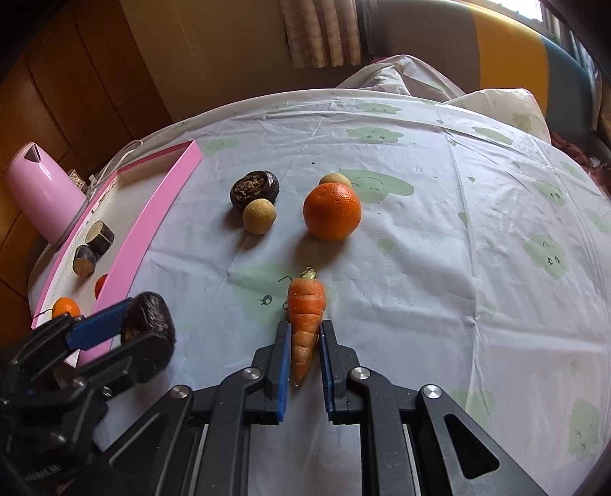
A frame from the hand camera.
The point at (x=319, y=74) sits 0.86 m from the camera.
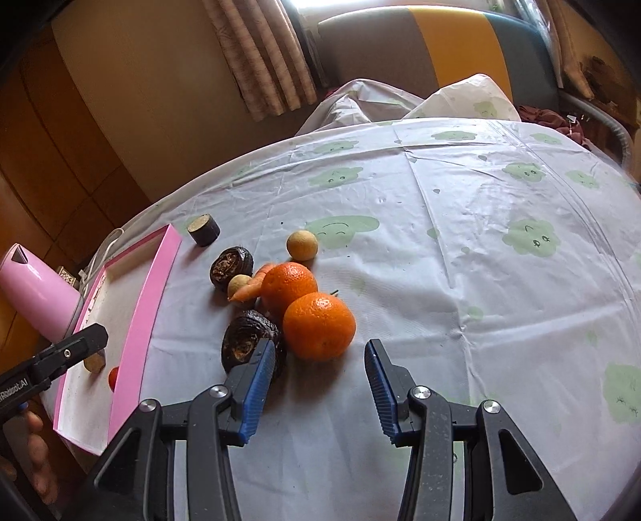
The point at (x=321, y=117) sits 0.60 m from the camera.
